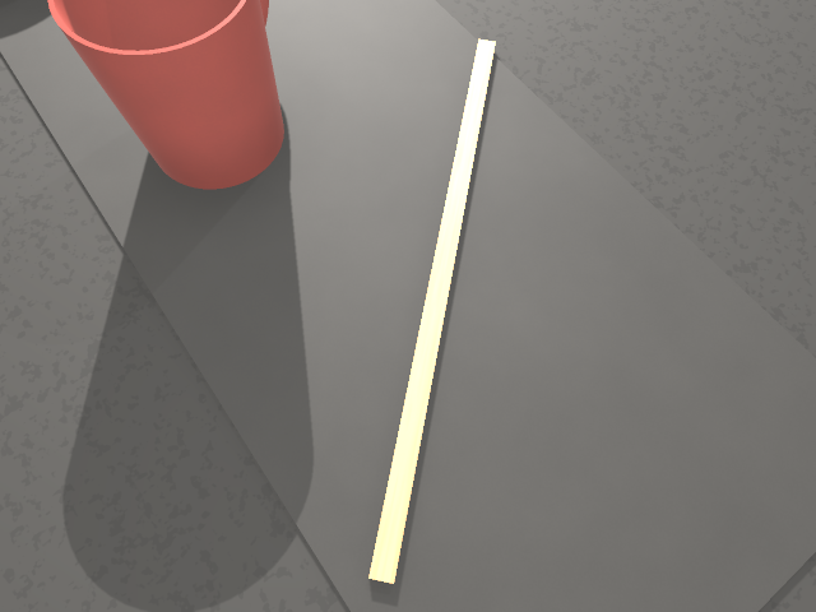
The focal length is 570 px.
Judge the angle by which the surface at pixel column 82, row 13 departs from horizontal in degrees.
About 88 degrees
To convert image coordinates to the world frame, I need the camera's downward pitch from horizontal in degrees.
About 67 degrees
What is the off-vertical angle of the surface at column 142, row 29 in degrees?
About 3 degrees
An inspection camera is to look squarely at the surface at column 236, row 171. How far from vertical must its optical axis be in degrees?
About 87 degrees
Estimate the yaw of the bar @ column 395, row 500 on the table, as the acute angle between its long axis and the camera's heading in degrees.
About 9 degrees
